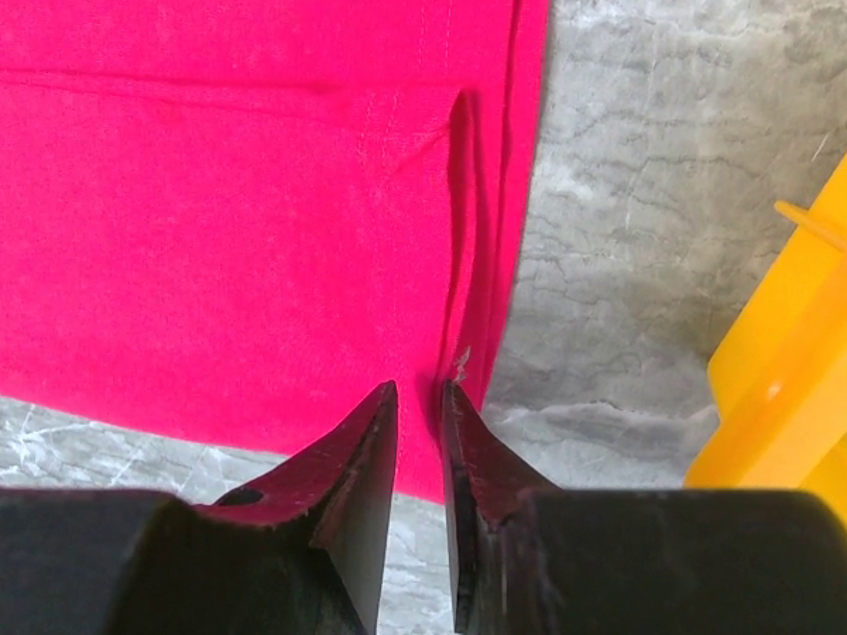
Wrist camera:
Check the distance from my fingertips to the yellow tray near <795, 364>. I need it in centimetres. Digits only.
8.9

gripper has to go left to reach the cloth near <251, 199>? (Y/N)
Y

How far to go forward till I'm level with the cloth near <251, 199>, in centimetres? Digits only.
4.5

